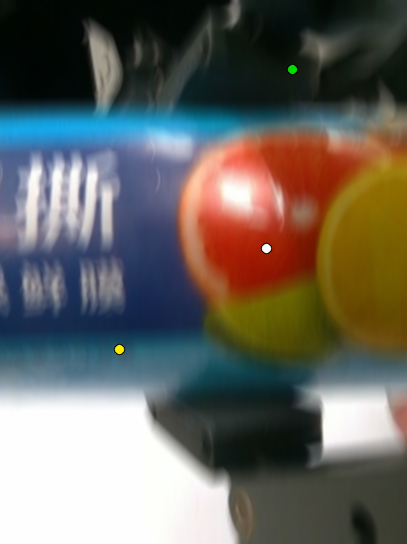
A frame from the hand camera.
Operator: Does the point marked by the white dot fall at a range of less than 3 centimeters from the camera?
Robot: no
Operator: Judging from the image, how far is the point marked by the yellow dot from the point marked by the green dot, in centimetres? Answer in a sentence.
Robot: The point marked by the green dot lies at a distance from the point marked by the yellow dot of about 7.1 centimeters.
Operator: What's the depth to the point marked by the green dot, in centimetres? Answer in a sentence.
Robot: In this image, the depth of the point marked by the green dot is roughly 8.7 centimeters.
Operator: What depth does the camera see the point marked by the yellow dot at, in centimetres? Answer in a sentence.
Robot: The point marked by the yellow dot lies at roughly 7.1 centimeters from the camera.
